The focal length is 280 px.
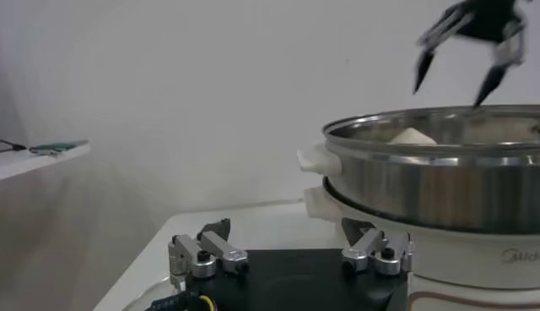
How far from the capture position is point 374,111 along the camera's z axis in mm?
643

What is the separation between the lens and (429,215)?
0.778 ft

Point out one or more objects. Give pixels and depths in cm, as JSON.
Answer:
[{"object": "steamer wall", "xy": [439, 190], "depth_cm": 22.8}]

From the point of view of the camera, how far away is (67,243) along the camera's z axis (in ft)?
2.464

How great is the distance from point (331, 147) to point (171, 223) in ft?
1.599

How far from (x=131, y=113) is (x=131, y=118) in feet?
0.040

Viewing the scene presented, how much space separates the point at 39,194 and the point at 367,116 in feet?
2.707

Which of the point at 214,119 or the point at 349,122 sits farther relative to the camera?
the point at 214,119

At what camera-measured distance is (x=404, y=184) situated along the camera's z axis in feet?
0.796

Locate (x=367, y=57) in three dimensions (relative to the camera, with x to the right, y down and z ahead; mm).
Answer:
(211, -222, 613)

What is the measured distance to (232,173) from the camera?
69.2 cm

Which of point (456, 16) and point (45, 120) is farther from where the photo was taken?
point (45, 120)

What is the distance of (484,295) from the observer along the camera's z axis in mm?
240

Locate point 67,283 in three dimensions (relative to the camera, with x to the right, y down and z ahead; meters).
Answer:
(-0.588, 0.357, 0.784)

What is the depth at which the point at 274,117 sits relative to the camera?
65.4cm

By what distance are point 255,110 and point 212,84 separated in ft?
0.375

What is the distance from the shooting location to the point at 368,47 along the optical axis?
1.994 ft

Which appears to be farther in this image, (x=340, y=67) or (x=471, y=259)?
(x=340, y=67)
